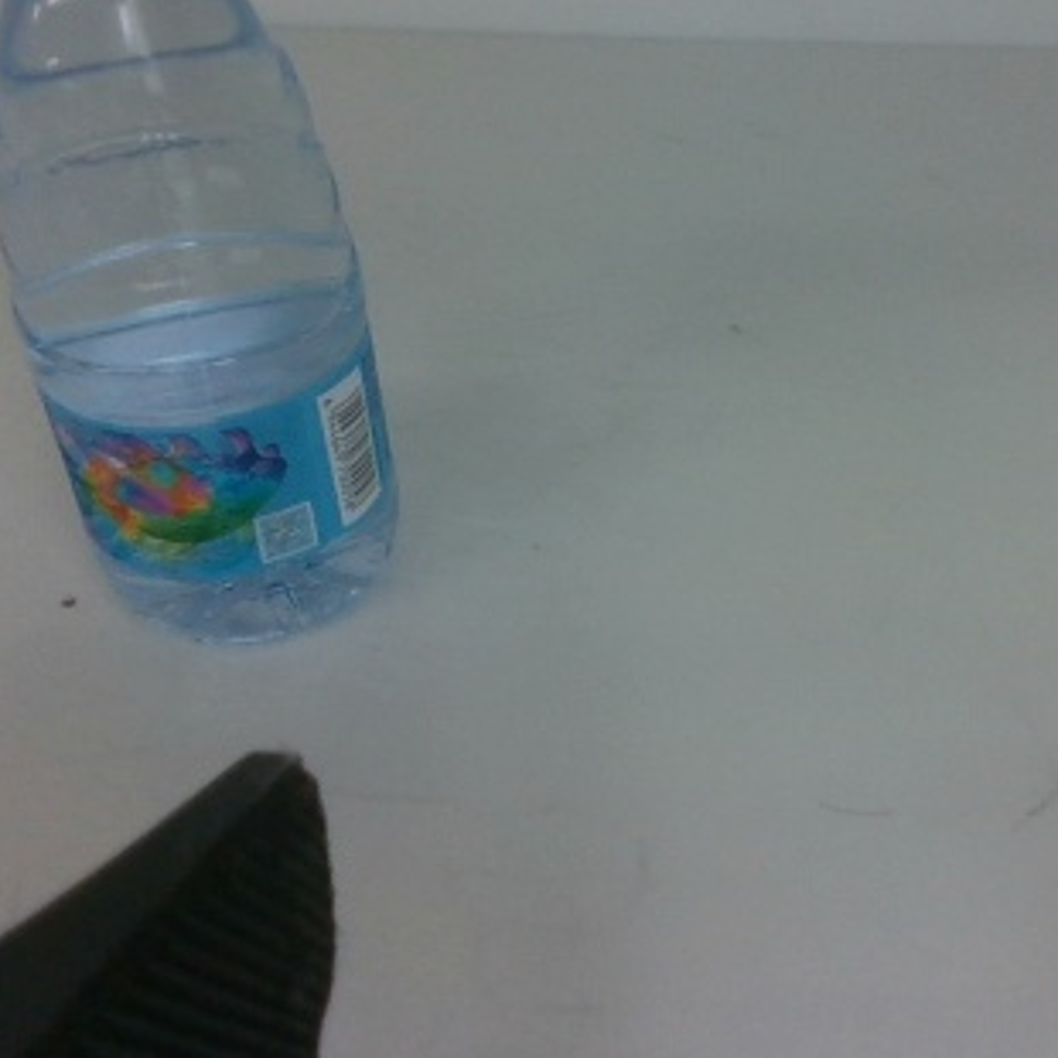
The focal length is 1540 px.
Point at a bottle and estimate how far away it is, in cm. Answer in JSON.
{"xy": [189, 312], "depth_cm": 28.8}
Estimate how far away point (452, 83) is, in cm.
58.4
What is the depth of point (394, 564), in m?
0.359
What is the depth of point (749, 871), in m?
0.288
